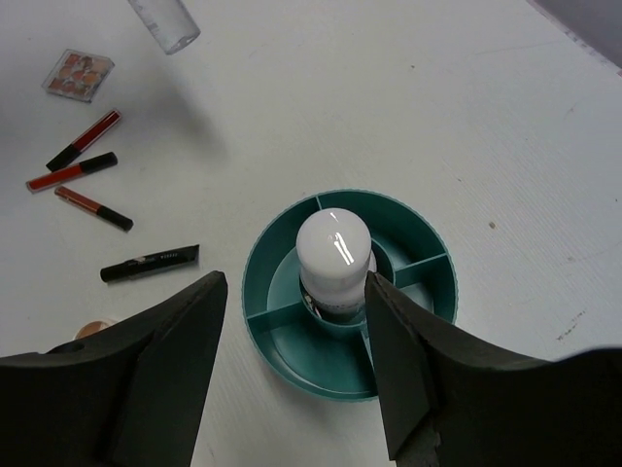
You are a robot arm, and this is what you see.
lens-to-spot at (x=19, y=197) distance: 435mm.
distance from camera to the spot at (x=64, y=227): 414mm.
depth reading for the spot at (x=291, y=361): 307mm.
the spot at (x=420, y=234) compared to the spot at (x=596, y=29), nearer: The spot at (x=420, y=234).
distance camera to the spot at (x=596, y=72): 410mm.
the spot at (x=126, y=134) camera depth: 450mm.
